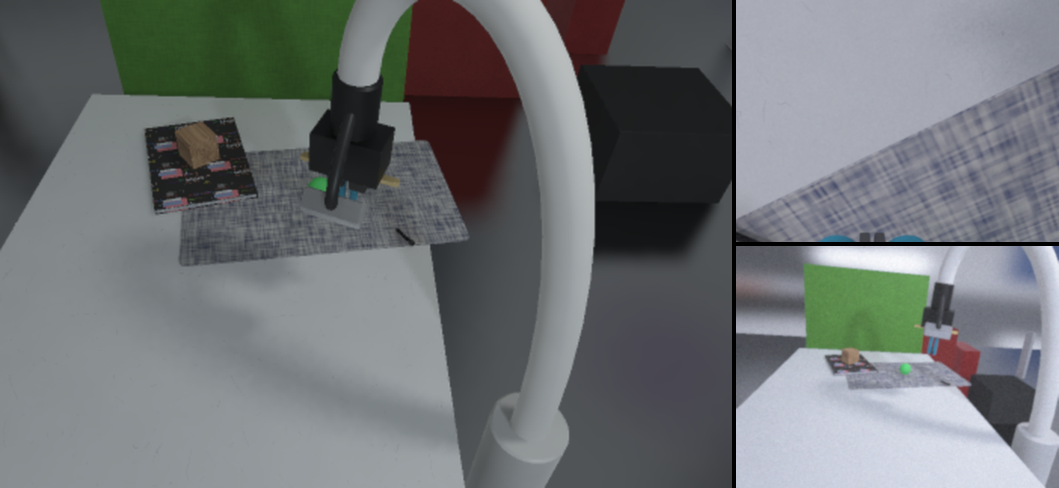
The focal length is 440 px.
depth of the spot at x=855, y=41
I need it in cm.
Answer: 21.9 cm.
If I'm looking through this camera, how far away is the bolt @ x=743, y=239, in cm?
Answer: 25.8 cm.
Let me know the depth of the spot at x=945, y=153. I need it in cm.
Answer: 26.0 cm.
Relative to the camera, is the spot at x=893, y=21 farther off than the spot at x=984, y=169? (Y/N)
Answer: N.
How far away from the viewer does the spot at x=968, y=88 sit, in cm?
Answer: 24.4 cm.
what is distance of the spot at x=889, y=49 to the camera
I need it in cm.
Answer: 22.4 cm.
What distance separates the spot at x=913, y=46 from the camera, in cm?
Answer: 22.6 cm.
